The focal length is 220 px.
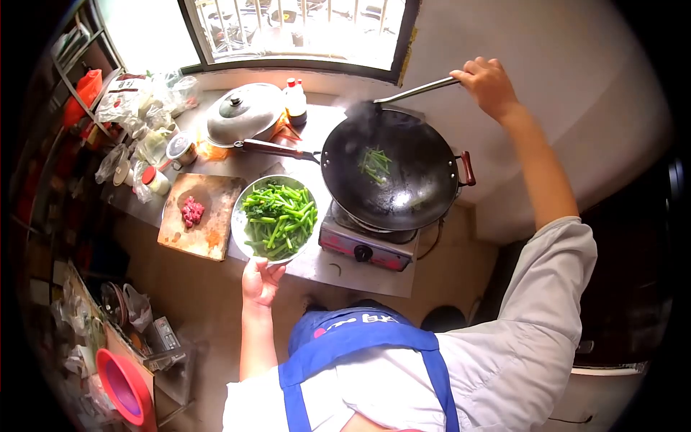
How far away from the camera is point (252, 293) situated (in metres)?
0.38

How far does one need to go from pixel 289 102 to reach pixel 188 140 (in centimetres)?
45.6

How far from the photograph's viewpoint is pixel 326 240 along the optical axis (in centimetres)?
64.0

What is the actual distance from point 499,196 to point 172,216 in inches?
80.59

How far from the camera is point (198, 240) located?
64.2 cm

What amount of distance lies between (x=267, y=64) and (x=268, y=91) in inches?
10.03

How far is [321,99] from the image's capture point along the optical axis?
2.834 ft

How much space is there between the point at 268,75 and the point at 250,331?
3.247ft

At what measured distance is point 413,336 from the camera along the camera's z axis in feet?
0.80

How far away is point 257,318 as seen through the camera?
37.2 centimetres

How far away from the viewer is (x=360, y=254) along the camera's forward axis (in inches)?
24.17

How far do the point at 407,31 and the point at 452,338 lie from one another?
855 millimetres

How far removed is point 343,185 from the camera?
533mm

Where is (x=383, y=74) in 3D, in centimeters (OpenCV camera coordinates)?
(15.7, -56.8, 76.3)

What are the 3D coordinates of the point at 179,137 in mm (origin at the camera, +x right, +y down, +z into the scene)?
(-692, -318, 687)

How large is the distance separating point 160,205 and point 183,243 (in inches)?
9.48

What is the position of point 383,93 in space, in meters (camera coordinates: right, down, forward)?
(0.159, -0.504, 0.818)

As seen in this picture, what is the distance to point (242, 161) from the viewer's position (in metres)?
0.78
